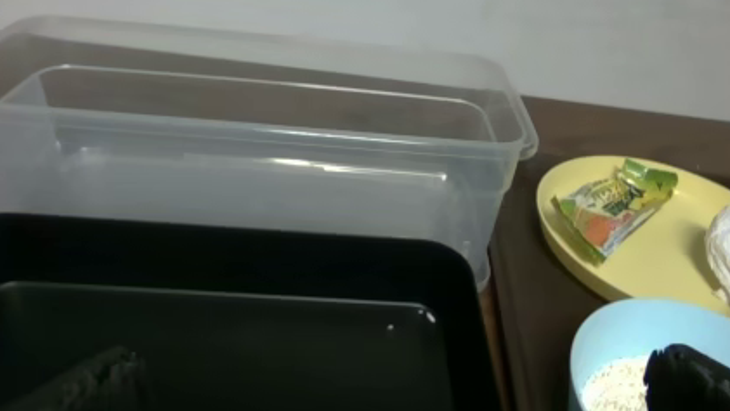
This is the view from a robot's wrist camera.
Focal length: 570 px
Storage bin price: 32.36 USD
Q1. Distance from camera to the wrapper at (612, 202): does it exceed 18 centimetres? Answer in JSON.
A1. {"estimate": true}

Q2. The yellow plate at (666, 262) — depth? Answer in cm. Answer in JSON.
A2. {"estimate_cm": 37.5}

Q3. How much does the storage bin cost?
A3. The storage bin costs 32.36 USD.

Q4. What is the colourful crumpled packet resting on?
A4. It is resting on the yellow plate.

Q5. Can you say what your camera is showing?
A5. A clear plastic container and a black tray sit beside a yellow plate with a crumpled packet and a light blue container on a dark brown surface.

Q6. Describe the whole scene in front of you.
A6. On a dark brown surface against a pale wall, a clear plastic bin stands behind a black tray, and both look empty. To the right, a yellow plate holds a green and orange packet and something white and crumpled at the edge of view. In front of the plate is a light blue container with pale, grainy contents, and dark gripper parts show along the bottom of the picture.

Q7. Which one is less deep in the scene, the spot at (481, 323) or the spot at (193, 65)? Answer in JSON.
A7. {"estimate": "spot at (481, 323)"}

